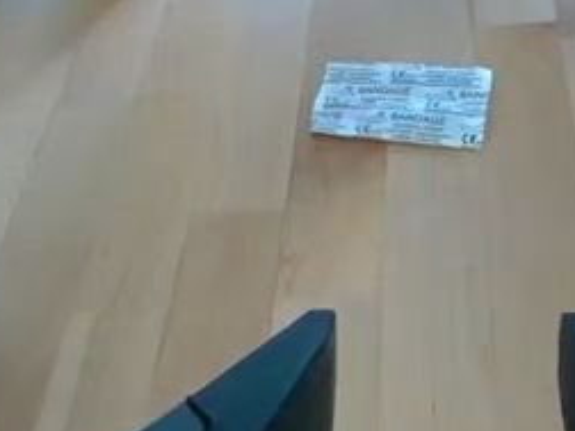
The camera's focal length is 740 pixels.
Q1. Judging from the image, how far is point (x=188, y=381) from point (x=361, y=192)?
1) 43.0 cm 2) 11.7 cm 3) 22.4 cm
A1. 2

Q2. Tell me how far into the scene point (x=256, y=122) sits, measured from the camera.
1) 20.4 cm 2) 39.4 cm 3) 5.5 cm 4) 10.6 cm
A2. 2

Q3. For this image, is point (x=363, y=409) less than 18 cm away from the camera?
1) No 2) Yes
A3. 1

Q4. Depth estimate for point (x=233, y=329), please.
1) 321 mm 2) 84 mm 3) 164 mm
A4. 1

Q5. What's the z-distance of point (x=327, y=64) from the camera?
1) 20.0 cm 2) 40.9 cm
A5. 2

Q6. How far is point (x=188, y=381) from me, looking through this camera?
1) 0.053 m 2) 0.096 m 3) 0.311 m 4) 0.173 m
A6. 3

